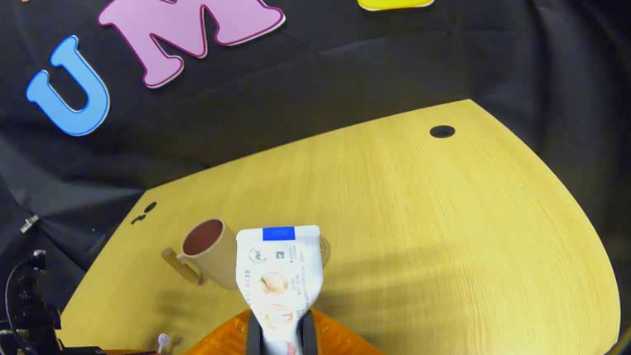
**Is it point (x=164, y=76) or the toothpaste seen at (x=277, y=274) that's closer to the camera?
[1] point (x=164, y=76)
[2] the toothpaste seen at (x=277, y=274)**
[2] the toothpaste seen at (x=277, y=274)

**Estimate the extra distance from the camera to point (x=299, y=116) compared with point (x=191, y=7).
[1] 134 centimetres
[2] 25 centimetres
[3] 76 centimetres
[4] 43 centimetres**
[2] 25 centimetres

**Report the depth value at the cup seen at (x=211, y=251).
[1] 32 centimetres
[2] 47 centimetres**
[1] 32 centimetres

